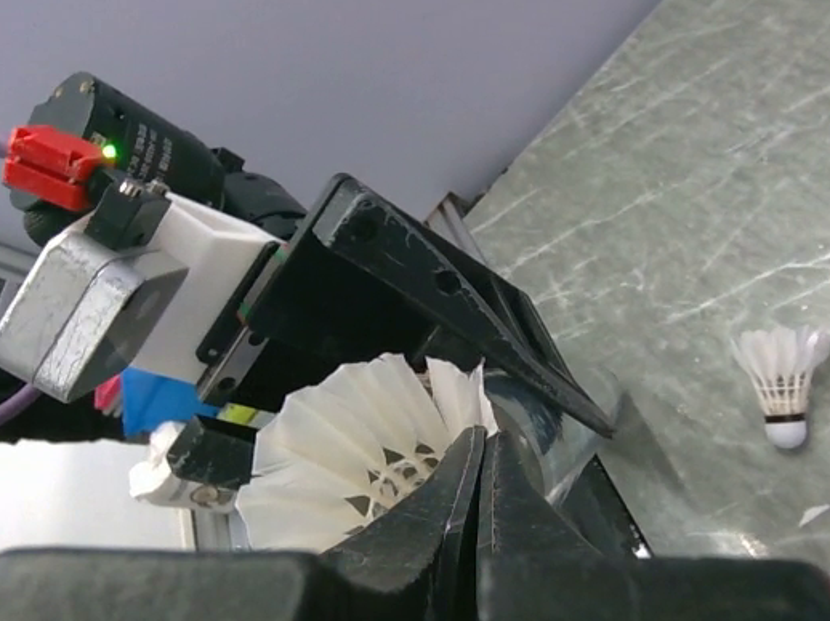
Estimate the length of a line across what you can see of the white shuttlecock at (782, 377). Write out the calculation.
Real span: about 8.4 cm
Endpoints: (780, 328), (787, 448)
Span in pixels = sqrt((787 - 780)^2 + (448 - 328)^2) = 120 px
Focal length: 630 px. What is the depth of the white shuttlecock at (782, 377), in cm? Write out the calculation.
Depth = focal length * real span / span in pixels = 630 * 8.4 / 120 = 44.1 cm
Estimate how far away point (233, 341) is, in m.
0.217
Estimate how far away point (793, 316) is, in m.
0.475
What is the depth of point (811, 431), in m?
0.442
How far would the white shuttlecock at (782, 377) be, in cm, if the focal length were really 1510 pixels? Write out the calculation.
Depth = focal length * real span / span in pixels = 1510 * 8.4 / 120 = 105.7 cm
